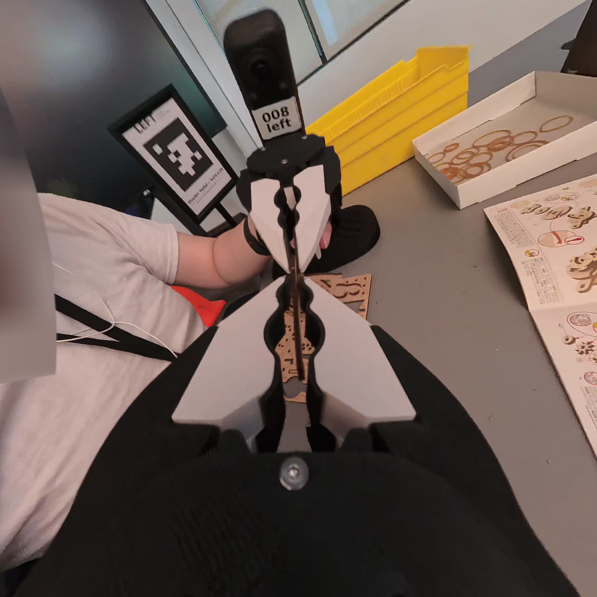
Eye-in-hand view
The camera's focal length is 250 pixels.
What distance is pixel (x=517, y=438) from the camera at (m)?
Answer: 0.159
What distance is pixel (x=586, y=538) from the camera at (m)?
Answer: 0.125
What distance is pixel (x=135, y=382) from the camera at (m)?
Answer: 0.323
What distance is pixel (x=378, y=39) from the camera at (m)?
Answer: 2.040
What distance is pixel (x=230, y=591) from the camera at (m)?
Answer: 0.037
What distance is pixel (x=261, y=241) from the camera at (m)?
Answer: 0.354
